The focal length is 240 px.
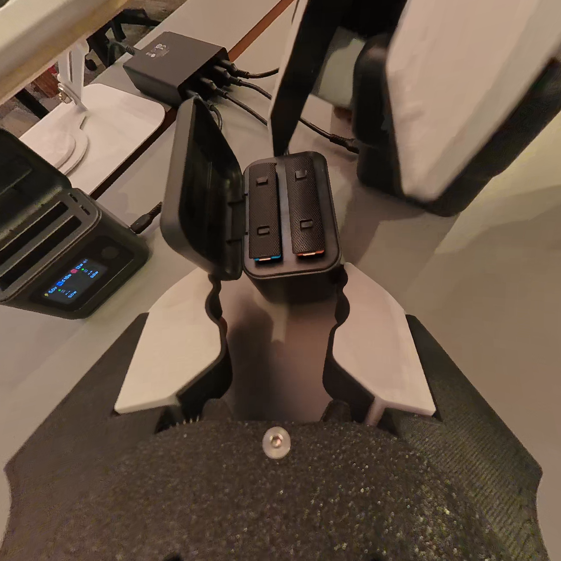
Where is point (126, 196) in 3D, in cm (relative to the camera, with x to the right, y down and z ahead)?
(-14.2, -7.7, 21.7)

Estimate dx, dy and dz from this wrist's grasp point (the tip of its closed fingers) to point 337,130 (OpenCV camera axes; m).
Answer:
(0.050, -0.120, 0.060)

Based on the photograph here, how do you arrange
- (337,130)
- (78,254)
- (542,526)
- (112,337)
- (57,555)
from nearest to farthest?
(57,555), (542,526), (78,254), (112,337), (337,130)

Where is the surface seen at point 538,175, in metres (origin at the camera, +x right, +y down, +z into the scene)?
(0.171, -0.070, 0.156)

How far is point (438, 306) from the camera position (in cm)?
13.7

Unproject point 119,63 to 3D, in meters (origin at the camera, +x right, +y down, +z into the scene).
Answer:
(-0.214, -0.290, 0.314)

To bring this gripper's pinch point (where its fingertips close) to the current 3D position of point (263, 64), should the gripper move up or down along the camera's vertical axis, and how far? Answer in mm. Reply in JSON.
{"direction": "up", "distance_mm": 227}

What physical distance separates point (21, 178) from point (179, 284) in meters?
0.142

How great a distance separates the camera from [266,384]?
0.451 feet

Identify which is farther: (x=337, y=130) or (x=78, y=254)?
(x=337, y=130)

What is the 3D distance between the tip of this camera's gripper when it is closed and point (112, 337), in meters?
0.129

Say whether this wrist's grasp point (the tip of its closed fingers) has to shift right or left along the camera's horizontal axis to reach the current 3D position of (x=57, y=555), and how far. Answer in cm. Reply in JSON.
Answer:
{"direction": "left", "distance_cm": 3.3}

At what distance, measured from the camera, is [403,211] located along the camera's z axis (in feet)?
0.538

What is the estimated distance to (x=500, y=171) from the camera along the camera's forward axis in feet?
0.396

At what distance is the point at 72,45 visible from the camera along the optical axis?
0.153 metres

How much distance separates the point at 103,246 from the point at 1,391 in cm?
12.8

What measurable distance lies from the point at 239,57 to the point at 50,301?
0.311m

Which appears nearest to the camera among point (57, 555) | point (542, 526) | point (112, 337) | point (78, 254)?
point (57, 555)

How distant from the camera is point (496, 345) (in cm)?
12.5

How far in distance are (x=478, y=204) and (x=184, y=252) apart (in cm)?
18.5

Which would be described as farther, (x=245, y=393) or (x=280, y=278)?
(x=245, y=393)

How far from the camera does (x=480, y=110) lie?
3.6 cm

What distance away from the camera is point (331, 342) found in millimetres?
78

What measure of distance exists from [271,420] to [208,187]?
0.124 meters

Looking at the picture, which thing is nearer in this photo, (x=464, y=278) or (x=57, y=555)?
(x=57, y=555)

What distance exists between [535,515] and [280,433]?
0.426ft

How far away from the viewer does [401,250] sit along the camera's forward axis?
15.4 centimetres
